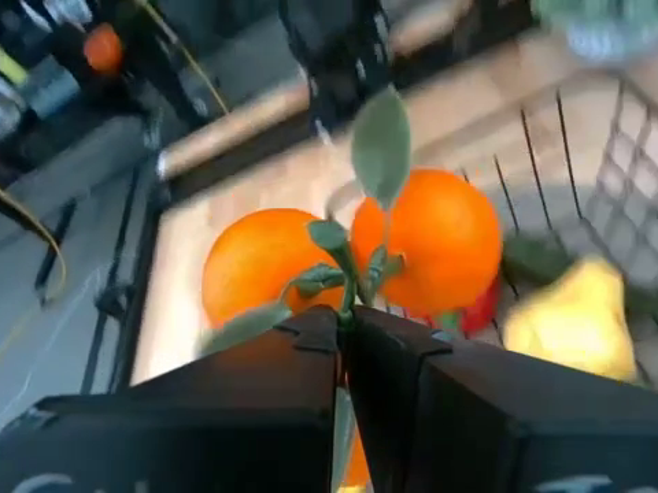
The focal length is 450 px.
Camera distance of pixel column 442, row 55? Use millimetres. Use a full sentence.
Along the camera's viewing axis, pixel column 442, row 55 is 550mm out.
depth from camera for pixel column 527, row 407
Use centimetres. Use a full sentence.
From where the picture was taken, pixel column 527, row 407 is about 4.7cm away.
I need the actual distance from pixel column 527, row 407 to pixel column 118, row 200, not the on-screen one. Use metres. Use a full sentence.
The vector from pixel column 527, row 407 to pixel column 118, row 200 has a length of 3.090m.
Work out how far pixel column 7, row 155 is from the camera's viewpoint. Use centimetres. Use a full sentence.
Seen from the camera, pixel column 7, row 155 lies at a depth of 220.0cm.
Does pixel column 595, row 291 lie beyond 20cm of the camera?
yep
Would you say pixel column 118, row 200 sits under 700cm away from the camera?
yep
